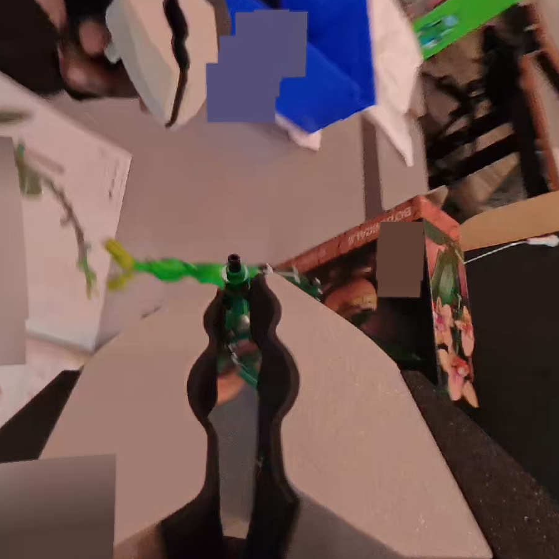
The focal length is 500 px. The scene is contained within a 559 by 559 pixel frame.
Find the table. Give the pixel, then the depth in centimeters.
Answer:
[219,181], 55.1 centimeters

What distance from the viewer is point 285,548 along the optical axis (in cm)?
6.9

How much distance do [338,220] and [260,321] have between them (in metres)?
0.589

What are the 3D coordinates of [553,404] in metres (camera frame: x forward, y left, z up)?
(0.418, -0.222, -0.107)

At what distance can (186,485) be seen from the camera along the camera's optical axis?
0.069m

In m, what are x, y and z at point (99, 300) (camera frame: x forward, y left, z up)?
(0.396, 0.148, -0.020)

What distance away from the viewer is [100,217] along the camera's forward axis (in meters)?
0.425

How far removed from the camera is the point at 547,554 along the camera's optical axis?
0.208 ft

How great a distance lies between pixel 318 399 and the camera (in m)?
0.087

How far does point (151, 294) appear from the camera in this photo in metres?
0.436

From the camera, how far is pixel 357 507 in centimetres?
6.8

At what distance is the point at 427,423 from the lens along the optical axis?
0.083m

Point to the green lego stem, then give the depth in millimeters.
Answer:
(235,298), 132 millimeters
